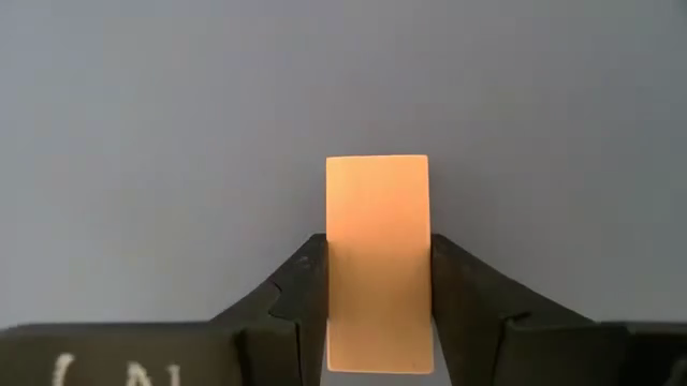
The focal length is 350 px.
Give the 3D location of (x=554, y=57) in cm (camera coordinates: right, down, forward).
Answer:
(7.1, -4.8, 11.8)

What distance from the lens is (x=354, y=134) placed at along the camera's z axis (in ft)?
0.40

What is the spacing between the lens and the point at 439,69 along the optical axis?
0.12m

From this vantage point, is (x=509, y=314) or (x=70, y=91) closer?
(x=509, y=314)

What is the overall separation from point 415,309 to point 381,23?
0.10 m

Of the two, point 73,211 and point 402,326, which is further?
point 73,211

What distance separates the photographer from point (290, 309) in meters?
0.06

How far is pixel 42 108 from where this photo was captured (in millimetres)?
126

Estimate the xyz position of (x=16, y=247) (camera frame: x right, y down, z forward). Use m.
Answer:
(-0.119, 0.018, 0.124)

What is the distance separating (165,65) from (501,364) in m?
0.14

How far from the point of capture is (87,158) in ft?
0.41

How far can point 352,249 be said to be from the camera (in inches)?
3.67

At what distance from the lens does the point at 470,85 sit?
0.391 feet

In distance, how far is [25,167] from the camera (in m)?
0.12

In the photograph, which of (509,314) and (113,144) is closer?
(509,314)

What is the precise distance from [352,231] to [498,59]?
80 mm

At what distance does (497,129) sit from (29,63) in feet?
0.56

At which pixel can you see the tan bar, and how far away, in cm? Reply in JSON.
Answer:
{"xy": [376, 257], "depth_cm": 9.3}
